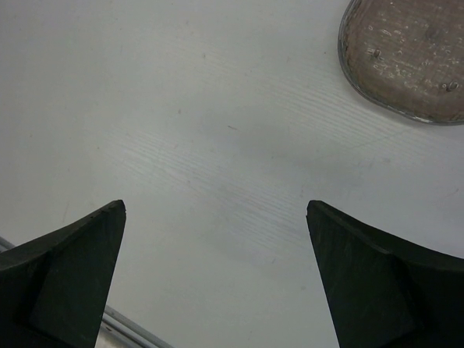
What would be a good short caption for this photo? Gripper above a nearly empty table
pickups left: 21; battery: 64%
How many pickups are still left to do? 21 pickups
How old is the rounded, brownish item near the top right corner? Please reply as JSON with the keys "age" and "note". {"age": null, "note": "The photo can't show how old it is, so I can't tell."}
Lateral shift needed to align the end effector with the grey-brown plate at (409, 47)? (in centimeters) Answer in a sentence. With respect to the gripper tips, the lateral displacement of the grey-brown plate at (409, 47) is 16 centimetres to the right.
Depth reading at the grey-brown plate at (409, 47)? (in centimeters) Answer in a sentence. From the look of it, the grey-brown plate at (409, 47) is 25 centimetres from the camera.
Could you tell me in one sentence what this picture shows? Two black gripper fingers are over a mostly bare, pale grey surface, with part of a rounded grey-brown plate or tray at the upper right.
